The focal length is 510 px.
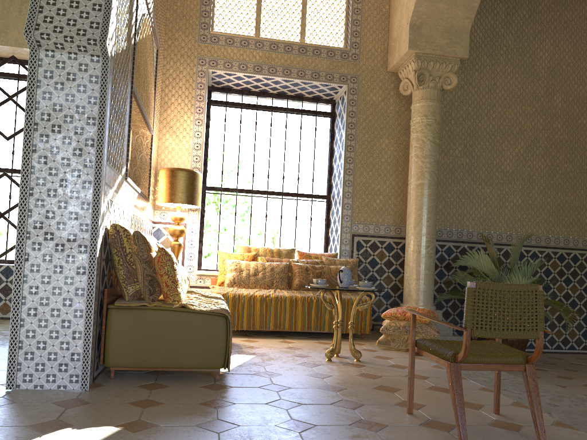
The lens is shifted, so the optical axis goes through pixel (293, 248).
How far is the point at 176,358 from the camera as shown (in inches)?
203

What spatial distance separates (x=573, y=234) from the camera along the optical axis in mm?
11154

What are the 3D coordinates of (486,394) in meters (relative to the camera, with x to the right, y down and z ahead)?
(2.03, 1.54, 5.34)

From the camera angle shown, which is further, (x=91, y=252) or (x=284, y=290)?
(x=284, y=290)

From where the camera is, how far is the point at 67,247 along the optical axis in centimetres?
465

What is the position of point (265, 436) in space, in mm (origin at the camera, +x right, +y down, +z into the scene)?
(-202, 1368, 3681)

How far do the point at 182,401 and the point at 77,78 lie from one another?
311 centimetres

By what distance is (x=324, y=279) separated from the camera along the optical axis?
683 cm

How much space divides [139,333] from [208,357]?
74 centimetres

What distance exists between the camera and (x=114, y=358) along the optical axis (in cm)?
506

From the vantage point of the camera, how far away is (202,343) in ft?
17.1

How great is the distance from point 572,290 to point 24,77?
12.2m

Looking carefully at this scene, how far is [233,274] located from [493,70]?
7129 millimetres

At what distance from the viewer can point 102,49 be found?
4621mm

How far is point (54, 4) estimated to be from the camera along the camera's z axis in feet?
15.2

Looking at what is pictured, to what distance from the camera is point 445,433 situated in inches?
156

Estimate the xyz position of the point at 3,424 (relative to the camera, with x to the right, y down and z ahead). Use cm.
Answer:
(-209, 127, 365)

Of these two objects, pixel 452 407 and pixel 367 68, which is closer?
pixel 452 407

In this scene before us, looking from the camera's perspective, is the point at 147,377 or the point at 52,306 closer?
the point at 52,306

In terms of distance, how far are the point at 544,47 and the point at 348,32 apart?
4408mm

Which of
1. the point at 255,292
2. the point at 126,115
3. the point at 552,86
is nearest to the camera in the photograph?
the point at 126,115

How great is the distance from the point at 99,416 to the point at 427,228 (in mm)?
7139

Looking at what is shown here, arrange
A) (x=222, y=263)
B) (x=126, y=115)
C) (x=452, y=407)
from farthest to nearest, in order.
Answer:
(x=222, y=263) > (x=126, y=115) > (x=452, y=407)
